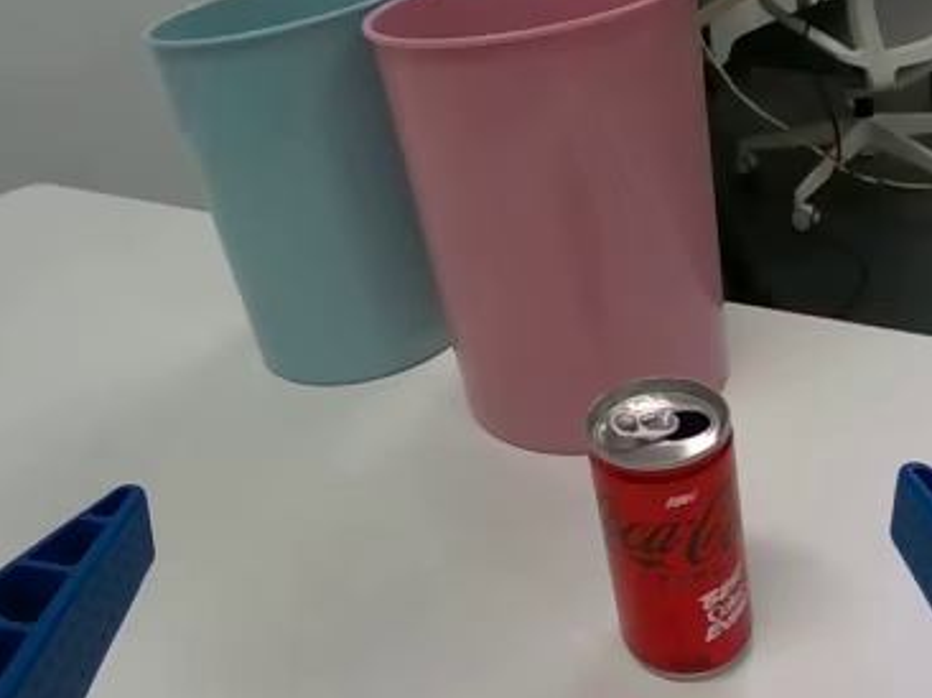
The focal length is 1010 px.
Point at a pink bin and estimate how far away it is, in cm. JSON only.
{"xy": [556, 192], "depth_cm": 44.6}
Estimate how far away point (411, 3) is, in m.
0.533
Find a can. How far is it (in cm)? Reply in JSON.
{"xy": [670, 533], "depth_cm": 34.4}
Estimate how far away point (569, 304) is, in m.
0.471
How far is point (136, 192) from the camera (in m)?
1.796
